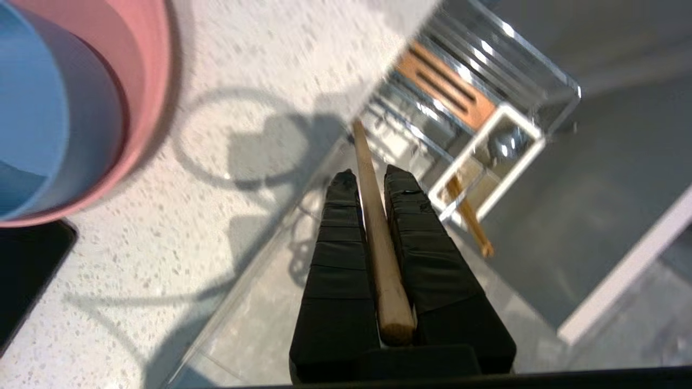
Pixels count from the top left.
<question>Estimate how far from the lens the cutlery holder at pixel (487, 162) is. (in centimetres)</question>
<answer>Its depth is about 46.9 centimetres.</answer>
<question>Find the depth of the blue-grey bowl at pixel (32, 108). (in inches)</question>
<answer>Roughly 8.5 inches from the viewpoint.</answer>
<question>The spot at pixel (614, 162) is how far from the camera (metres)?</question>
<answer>Its depth is about 0.358 metres.</answer>
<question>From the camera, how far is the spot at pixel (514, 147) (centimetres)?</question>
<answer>45.0 centimetres from the camera.</answer>
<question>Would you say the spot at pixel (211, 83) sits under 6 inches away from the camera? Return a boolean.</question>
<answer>False</answer>
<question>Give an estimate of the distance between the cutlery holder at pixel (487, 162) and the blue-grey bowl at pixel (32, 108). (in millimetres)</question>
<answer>Estimated: 459 millimetres.</answer>
